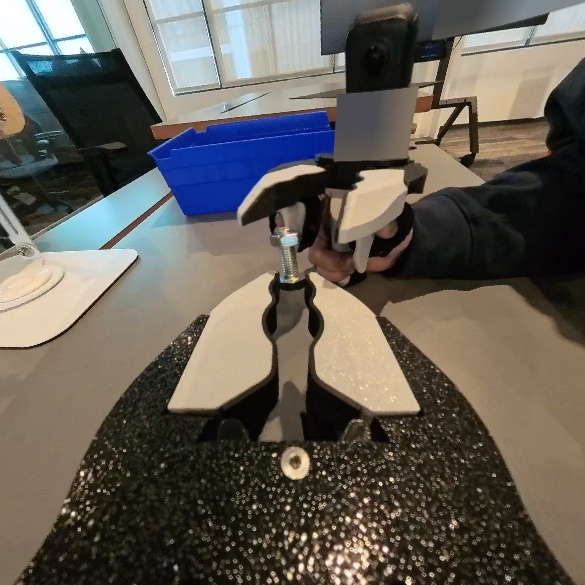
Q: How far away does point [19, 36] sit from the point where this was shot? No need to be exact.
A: 3.18 m.
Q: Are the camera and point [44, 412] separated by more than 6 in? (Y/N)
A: Y.
